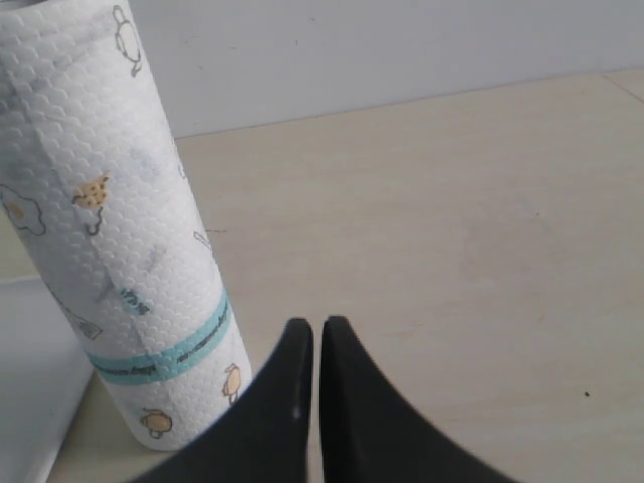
the beige tabletop @ 453,222 vs the point at 59,204 farther - the beige tabletop @ 453,222
the point at 436,437 vs the point at 41,84 farther - the point at 41,84
the point at 124,265 vs the point at 111,442 farther - the point at 111,442
the point at 507,374 vs the point at 53,221 farther - the point at 507,374
